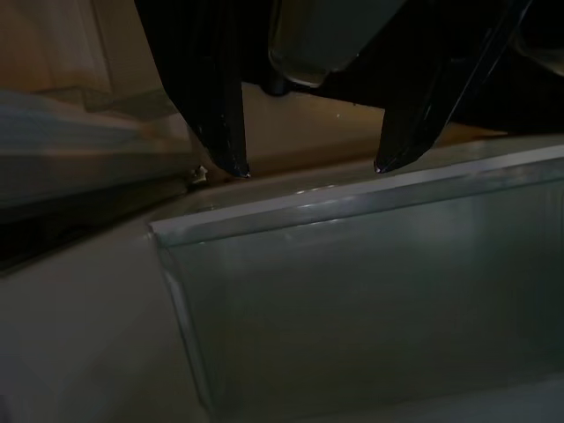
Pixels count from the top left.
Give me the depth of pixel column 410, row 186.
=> It's about 13.2 inches away.
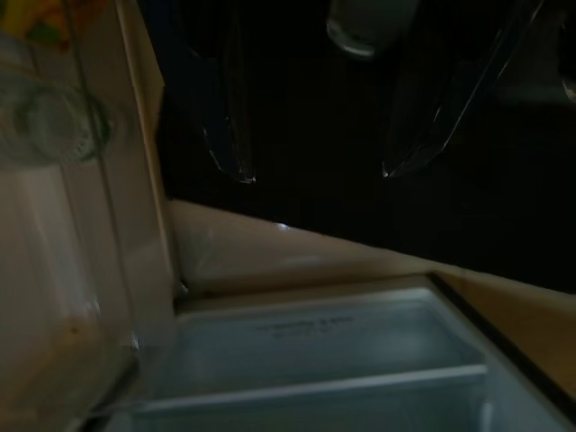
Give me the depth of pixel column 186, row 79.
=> It's about 2.7 inches away.
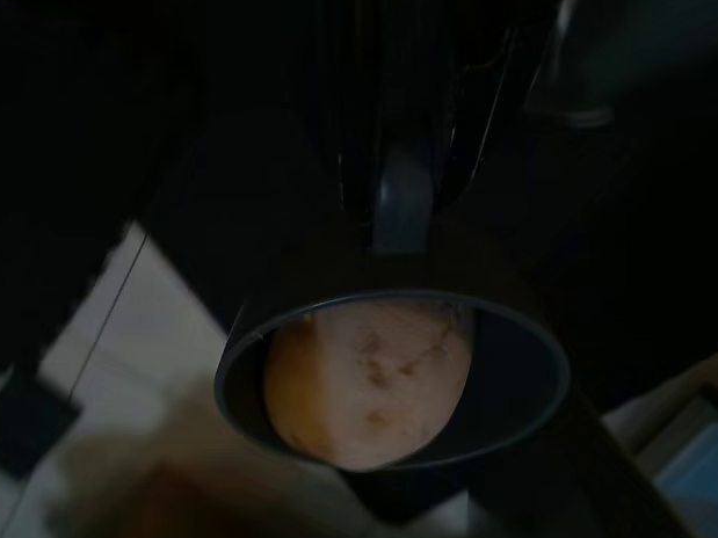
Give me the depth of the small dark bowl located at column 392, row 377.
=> It's about 4.5 inches away.
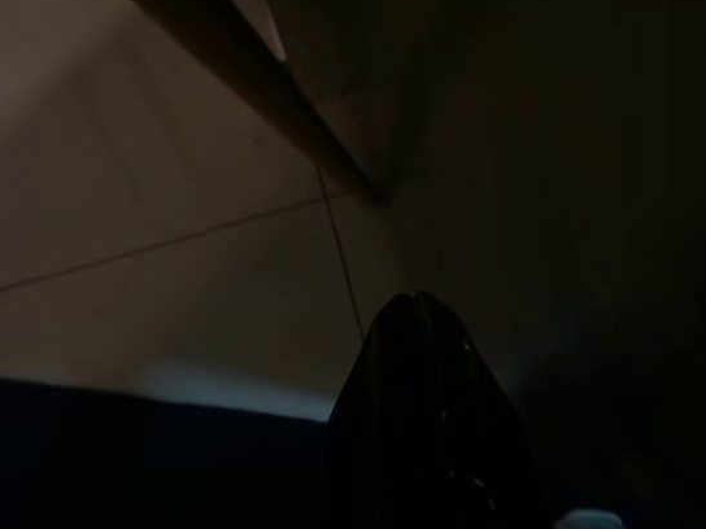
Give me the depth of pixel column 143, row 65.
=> It's about 30.3 inches away.
